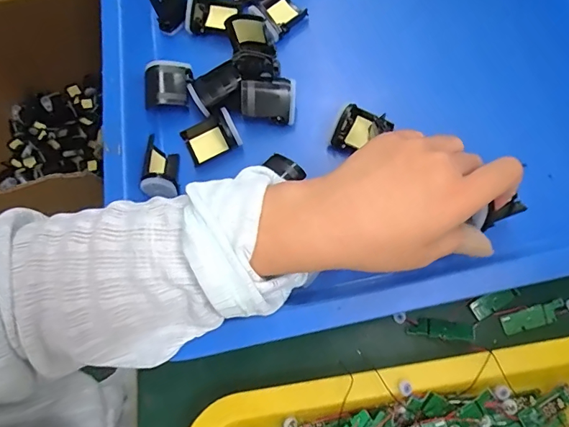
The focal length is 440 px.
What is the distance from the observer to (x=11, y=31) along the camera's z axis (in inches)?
37.01

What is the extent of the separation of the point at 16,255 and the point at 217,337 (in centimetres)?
11.4

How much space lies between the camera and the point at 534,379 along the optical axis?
0.913ft

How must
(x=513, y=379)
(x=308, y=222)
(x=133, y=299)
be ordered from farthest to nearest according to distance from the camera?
(x=513, y=379) → (x=133, y=299) → (x=308, y=222)

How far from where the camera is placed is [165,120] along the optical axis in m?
0.349

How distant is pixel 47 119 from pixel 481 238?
3.869 feet

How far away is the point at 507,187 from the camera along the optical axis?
0.736 feet

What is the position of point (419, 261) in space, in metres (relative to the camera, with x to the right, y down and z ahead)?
(0.076, 0.026, 0.239)

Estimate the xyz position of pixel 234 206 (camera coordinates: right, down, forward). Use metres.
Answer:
(-0.024, -0.004, 0.228)

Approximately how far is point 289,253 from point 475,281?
0.393 feet

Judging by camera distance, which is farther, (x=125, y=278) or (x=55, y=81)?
(x=55, y=81)

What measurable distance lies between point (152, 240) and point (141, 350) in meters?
0.076

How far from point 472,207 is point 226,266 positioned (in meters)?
0.130

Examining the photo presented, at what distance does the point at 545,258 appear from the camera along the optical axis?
25.8 cm

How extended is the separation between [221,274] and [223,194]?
0.043 m

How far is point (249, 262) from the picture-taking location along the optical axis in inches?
8.98

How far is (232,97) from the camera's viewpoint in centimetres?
34.4

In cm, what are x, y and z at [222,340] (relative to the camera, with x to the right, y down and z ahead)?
(-3.5, 7.4, 27.0)

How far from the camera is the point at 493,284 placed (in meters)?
0.258

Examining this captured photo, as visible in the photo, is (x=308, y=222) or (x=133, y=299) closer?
(x=308, y=222)

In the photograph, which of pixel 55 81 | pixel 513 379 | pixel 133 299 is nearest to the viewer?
pixel 133 299

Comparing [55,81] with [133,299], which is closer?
[133,299]

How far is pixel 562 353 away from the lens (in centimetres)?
25.1
